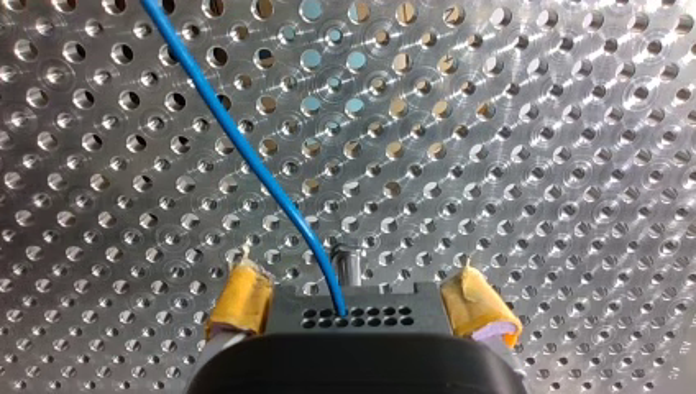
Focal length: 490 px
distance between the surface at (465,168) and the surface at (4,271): 243 mm.
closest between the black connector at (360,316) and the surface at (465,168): The black connector at (360,316).
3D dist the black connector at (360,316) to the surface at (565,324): 221 mm.
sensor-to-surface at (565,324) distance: 288 mm.
